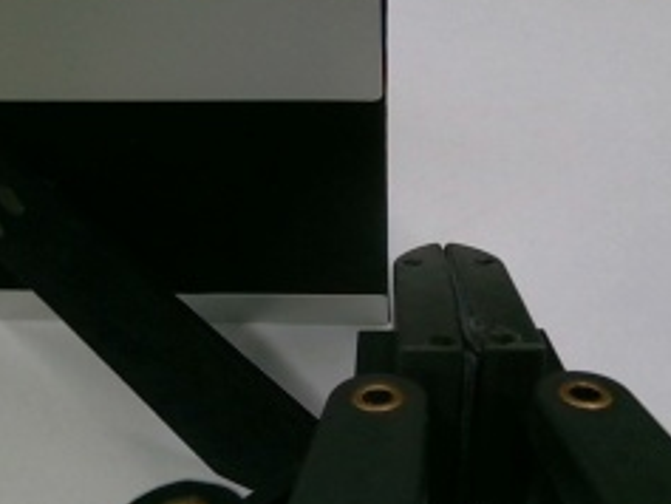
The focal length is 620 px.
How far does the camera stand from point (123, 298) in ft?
0.544

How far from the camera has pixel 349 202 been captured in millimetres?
166

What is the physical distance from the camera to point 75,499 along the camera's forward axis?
0.679ft

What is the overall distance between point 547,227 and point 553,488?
21.2 centimetres

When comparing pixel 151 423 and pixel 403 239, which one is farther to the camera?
pixel 403 239

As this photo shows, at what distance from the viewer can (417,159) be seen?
0.299 metres

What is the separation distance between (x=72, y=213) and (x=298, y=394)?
0.100 meters

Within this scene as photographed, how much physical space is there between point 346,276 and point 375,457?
141 millimetres

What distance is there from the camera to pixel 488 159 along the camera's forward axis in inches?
11.63

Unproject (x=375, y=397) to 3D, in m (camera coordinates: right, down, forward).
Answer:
(0.005, 0.017, 0.072)

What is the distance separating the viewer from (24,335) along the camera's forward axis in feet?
0.815

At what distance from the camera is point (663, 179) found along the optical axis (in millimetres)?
280

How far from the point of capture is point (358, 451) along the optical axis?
6.2 centimetres

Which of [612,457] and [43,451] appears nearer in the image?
[612,457]

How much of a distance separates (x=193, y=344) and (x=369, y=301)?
7.3 cm

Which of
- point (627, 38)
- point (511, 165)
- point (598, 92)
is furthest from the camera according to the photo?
point (627, 38)

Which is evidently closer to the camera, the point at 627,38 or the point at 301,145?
the point at 301,145

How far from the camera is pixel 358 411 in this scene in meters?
0.068

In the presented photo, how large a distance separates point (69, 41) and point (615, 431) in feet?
0.403

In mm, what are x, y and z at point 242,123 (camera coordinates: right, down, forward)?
(-21, -29, 143)

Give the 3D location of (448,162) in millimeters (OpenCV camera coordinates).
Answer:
(56, -43, 296)

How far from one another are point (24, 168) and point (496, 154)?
20.9 cm

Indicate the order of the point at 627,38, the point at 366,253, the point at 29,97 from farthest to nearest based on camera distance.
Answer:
the point at 627,38, the point at 366,253, the point at 29,97
